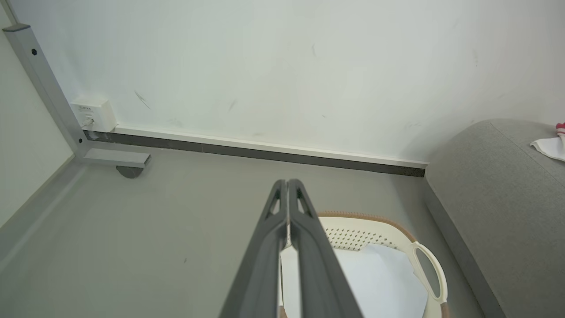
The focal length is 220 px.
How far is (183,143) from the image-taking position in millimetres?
725

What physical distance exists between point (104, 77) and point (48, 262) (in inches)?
18.86

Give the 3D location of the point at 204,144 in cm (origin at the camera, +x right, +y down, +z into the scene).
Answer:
(-26.4, -8.3, 73.0)

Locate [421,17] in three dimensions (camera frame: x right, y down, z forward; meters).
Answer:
(0.328, -0.357, 0.490)

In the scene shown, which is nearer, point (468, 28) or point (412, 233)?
point (468, 28)

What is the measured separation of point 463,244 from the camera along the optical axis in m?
0.521

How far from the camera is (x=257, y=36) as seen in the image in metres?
0.520

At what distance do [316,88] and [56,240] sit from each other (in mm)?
742

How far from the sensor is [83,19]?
0.483m

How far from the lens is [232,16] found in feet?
1.608

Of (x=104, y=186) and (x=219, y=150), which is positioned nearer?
(x=104, y=186)

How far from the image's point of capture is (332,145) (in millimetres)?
746

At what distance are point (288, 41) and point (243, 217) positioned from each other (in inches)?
18.44

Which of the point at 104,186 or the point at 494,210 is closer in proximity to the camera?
the point at 494,210

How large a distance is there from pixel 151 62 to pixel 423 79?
29.21 inches

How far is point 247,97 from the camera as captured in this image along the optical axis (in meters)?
0.626

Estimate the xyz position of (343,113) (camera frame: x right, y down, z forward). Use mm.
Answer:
(189, -169, 664)

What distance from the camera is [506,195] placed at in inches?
17.01

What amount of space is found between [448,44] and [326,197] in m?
0.522

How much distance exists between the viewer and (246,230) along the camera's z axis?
566 mm

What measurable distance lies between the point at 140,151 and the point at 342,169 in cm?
70.2
